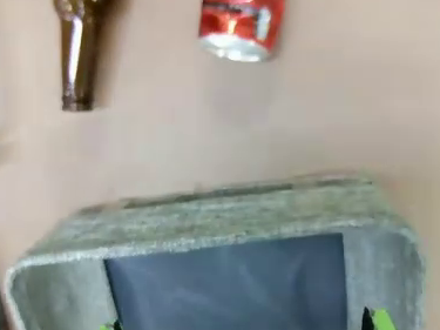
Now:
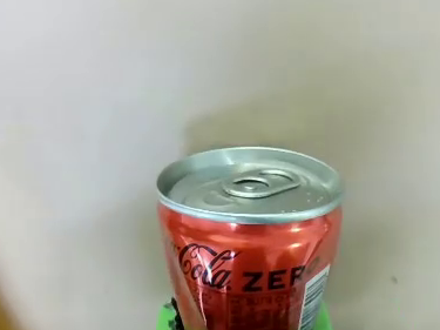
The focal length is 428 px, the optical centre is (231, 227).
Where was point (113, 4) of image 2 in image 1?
out of view
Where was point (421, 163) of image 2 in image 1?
out of view
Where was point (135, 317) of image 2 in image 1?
out of view
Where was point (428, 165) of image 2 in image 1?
out of view
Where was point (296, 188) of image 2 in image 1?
out of view
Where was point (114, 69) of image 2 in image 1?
out of view
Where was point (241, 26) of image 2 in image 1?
out of view
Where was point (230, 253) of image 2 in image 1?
out of view
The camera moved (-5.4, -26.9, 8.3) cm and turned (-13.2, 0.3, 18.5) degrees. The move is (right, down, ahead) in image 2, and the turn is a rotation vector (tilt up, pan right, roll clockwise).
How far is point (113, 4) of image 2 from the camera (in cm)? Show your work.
Match in image 1: out of view, so can't triangulate
Depth by eye ≈ 11.4 cm
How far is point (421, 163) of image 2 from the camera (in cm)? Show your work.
Match in image 1: out of view, so can't triangulate
Depth by eye ≈ 14.5 cm
